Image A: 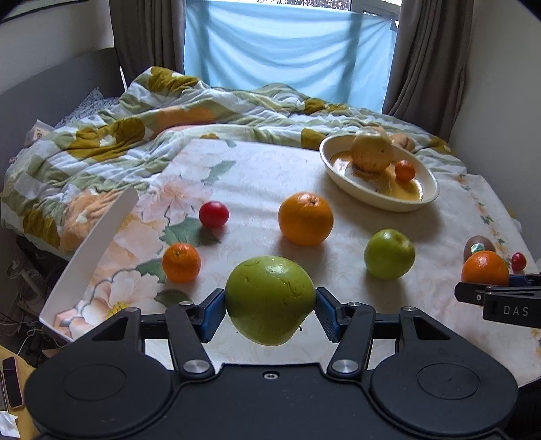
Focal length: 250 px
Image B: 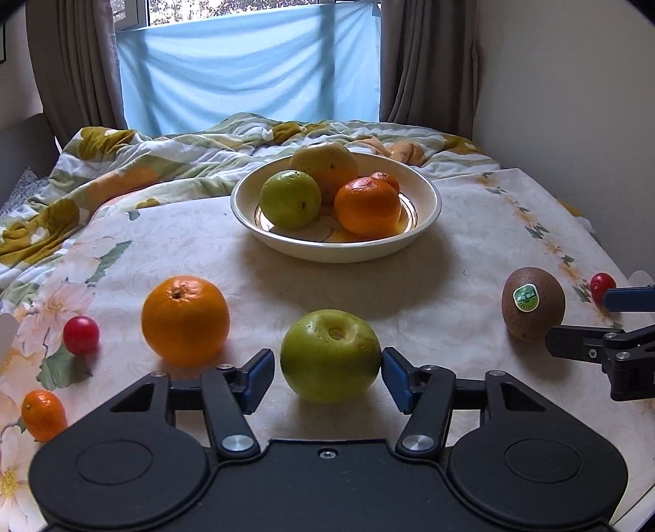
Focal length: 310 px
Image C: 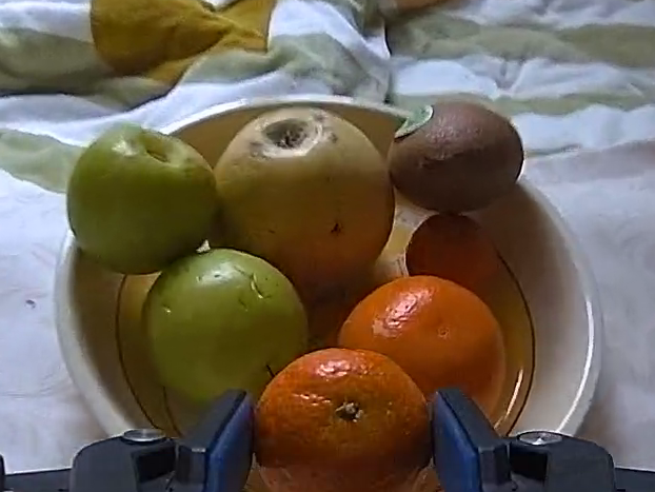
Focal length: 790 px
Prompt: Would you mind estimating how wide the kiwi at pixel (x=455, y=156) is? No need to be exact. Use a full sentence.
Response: The kiwi at pixel (x=455, y=156) measures 5 cm across.

